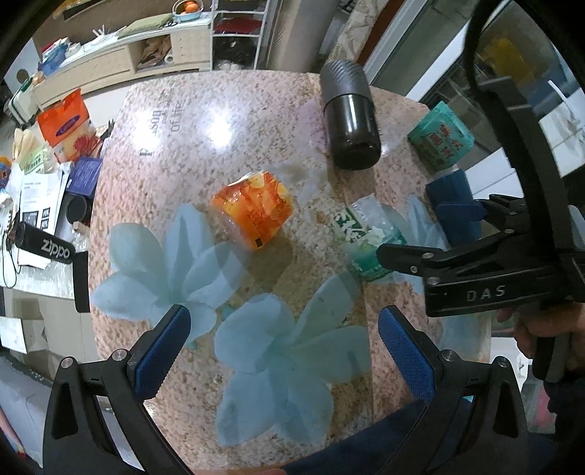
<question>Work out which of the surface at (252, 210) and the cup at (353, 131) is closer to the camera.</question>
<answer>surface at (252, 210)</answer>
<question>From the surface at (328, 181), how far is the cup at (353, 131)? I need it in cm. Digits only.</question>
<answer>7.3</answer>
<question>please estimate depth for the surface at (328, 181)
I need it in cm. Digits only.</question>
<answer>27.8</answer>
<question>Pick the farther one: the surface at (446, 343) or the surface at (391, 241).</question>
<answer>surface at (446, 343)</answer>
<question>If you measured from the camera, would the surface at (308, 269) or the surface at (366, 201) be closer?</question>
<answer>surface at (366, 201)</answer>
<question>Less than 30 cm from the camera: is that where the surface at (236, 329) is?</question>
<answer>Yes.</answer>
